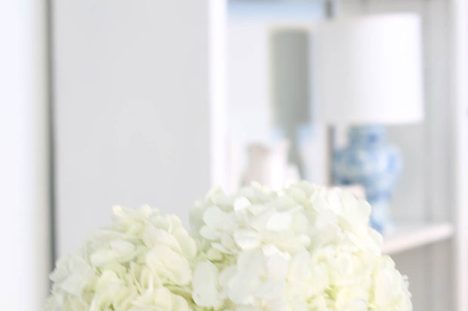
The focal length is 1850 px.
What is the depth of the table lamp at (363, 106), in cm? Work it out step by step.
Endpoints: (378, 13), (378, 231)
Real size ≈ 33.3 cm
Apparent size = 231 - 13 = 218 px
Distance = focal length × real size / apparent size = 1850 × 33.3 / 218 = 282.6 cm
